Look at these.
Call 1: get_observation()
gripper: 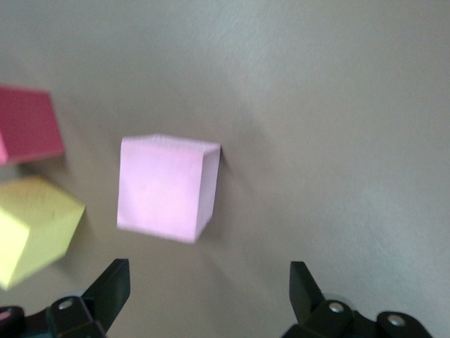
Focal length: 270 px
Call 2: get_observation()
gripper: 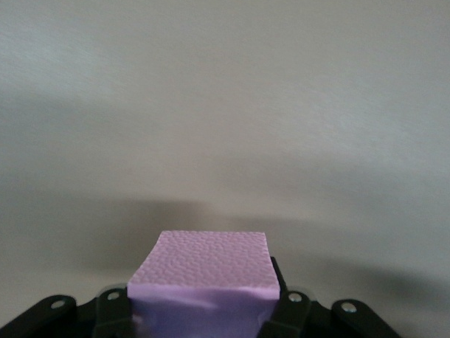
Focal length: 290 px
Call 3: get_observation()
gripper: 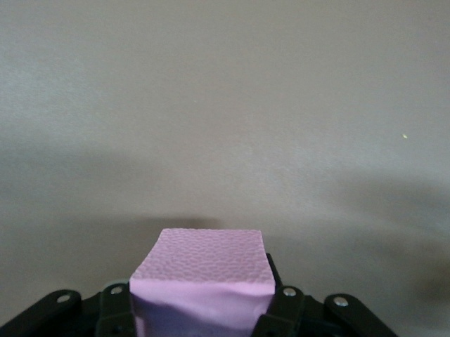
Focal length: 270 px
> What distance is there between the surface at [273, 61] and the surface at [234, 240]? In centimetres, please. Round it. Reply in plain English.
Around 15 cm.
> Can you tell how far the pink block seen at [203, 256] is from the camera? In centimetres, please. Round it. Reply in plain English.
It's roughly 13 cm from the lens.
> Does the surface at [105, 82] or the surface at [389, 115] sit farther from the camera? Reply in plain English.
That would be the surface at [389, 115].
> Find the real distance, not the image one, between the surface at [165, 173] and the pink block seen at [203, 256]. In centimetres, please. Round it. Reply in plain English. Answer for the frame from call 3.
roughly 9 cm
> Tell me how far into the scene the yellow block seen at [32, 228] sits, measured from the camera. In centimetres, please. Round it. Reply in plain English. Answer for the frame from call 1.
Maybe 21 cm.
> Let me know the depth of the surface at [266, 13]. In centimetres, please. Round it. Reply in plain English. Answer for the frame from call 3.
It's roughly 21 cm from the lens.
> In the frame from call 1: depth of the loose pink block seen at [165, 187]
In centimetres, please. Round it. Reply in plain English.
Roughly 19 cm from the viewpoint.
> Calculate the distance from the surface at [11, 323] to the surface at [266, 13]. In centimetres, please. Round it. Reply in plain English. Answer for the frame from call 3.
Roughly 24 cm.
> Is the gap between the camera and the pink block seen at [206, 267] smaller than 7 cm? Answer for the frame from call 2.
no
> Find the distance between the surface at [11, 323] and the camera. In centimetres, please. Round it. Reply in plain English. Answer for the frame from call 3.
That's 9 cm.
